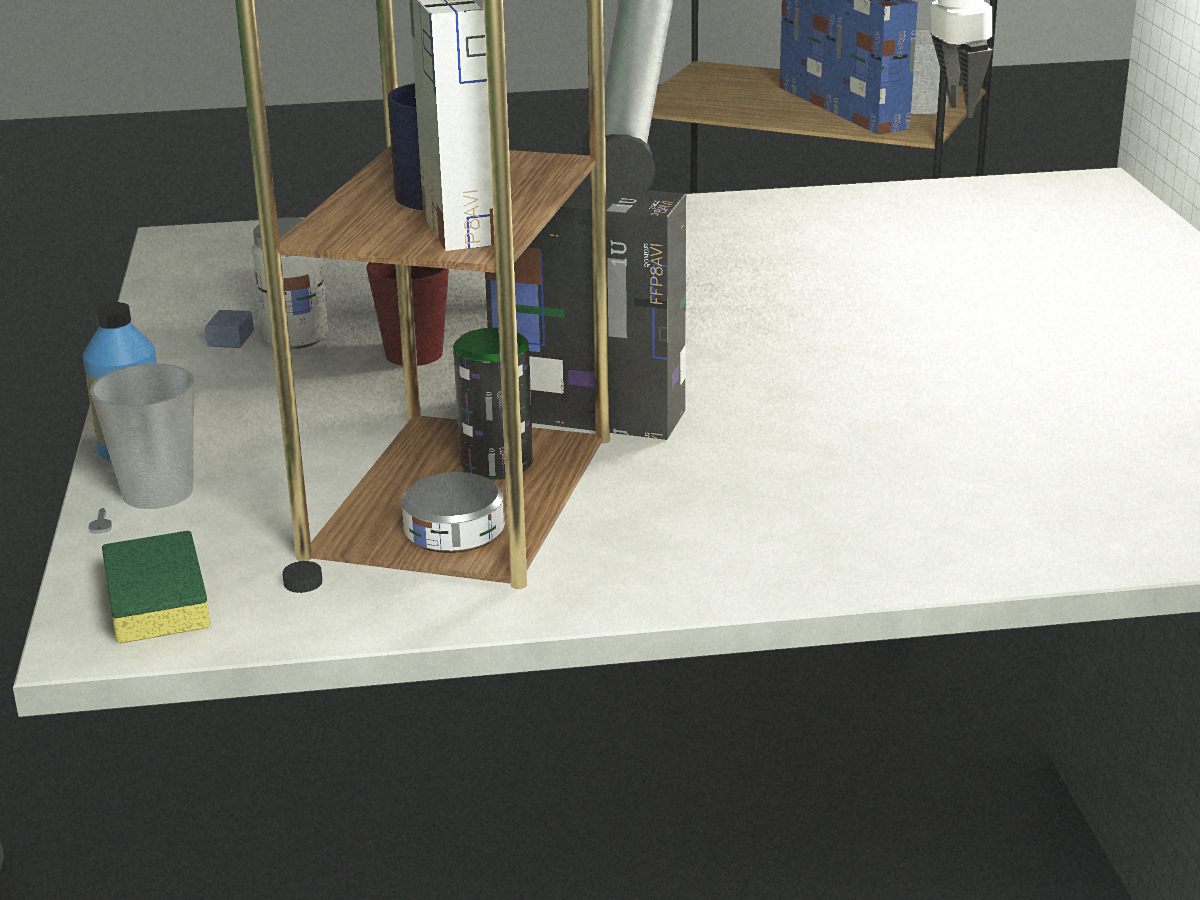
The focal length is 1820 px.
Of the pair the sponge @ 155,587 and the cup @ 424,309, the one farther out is the cup.
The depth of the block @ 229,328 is 1.89 meters.
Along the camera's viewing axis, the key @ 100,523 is 1.56 meters out.
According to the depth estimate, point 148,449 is 1.56 meters from the camera.
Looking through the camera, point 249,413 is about 1.76 meters away.
